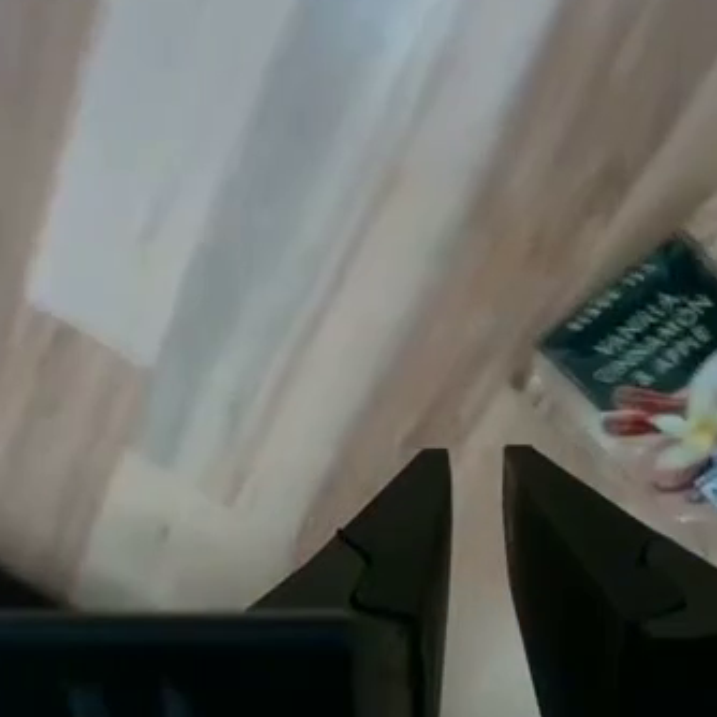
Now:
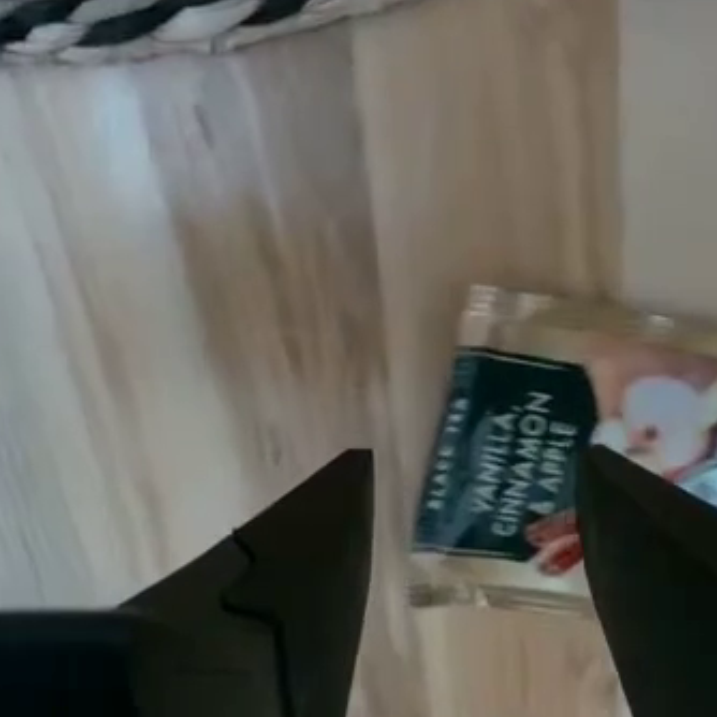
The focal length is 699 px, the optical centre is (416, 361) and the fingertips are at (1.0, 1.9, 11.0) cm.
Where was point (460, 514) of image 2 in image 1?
[585, 345]
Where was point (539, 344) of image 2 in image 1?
out of view
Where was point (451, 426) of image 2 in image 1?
[631, 279]
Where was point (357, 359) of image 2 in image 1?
[597, 191]
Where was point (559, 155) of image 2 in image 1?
out of view
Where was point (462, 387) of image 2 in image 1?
[659, 259]
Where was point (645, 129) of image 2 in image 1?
out of view
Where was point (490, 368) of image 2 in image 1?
[688, 258]
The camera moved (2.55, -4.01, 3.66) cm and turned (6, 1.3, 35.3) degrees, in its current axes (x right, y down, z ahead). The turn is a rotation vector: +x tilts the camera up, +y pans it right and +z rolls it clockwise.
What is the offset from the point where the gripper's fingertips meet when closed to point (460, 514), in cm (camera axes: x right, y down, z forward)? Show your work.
Same point in image 1: (585, 345)
Lens distortion: small
With the camera's turn undone = (585, 345) rotated by (-6, -1.3, -35.3) degrees = (550, 324)
Shift in y = 324 - 514 = -190 px
Pixels from centre = 324 - 361 = -37 px
Depth = (focal length · move down - pixels from centre · move ahead) / shift = (699 · (-4.01) - (-37) · 3.66) / (-190) = (-2802.99 - (-135.42)) / (-190) = -2667.57 / (-190) = 14.0 cm
Right of the camera = (x - centre x) · depth / focal length = (460 - 416) · 14.0 / 699 = 0.9 cm
Down from the camera = (y - centre y) · depth / focal length = (514 - 361) · 14.0 / 699 = 3.1 cm
Offset = (right, down, depth) - fingertips = (0.9, 3.1, 14.0) - (1.0, 1.9, 11.0) = (-0.1, 1.2, 3.0) cm
Would the fingertips close on that exact spot? no
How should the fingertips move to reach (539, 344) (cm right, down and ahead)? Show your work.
Same point in image 1: out of view, so can't triangulate
Depth by eye ≈ 13.0 cm
Right of the camera = (x - centre x) · depth / focal length = (539 - 416) · 13.0 / 699 = 2.3 cm
Down from the camera = (y - centre y) · depth / focal length = (344 - 361) · 13.0 / 699 = -0.3 cm
Offset = (right, down, depth) - fingertips = (2.3, -0.3, 13.0) - (1.0, 1.9, 11.0) = (1.3, -2.2, 2.0) cm
Would the fingertips close on that exact spot? no
